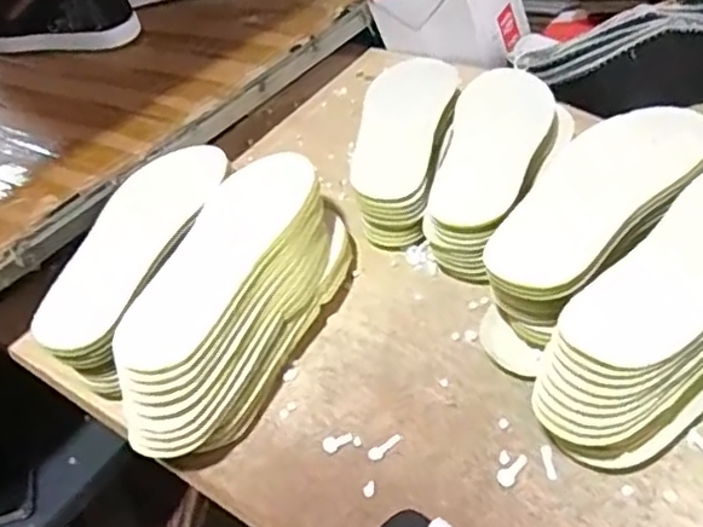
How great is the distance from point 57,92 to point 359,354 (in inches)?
18.70

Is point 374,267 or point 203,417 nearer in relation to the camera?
point 203,417

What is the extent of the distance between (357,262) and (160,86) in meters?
0.309

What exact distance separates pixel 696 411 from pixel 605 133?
222 millimetres

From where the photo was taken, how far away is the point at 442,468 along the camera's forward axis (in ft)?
1.526

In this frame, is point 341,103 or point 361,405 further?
point 341,103

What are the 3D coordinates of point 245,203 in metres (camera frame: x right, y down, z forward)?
(-0.089, -0.050, 0.581)

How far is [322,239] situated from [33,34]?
51.3cm

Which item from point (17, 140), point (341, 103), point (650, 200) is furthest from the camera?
point (341, 103)

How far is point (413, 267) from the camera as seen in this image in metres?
0.612

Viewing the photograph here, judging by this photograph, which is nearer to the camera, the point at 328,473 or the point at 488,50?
the point at 328,473

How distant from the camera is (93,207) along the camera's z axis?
0.600 meters

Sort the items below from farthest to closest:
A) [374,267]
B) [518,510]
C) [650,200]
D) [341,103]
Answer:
[341,103] → [374,267] → [650,200] → [518,510]

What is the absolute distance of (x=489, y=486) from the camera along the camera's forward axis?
1.494 feet

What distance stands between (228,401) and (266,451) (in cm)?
4.9

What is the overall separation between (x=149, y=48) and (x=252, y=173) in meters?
0.314

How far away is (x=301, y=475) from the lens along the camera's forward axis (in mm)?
476

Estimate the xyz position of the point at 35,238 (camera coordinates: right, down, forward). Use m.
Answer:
(-0.262, -0.021, 0.566)

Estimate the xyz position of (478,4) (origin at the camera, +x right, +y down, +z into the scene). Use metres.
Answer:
(0.148, -0.304, 0.829)

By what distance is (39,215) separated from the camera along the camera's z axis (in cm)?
57.6

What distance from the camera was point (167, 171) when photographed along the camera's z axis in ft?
2.014

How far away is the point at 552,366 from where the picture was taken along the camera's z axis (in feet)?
1.418

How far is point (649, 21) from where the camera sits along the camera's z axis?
0.714 m
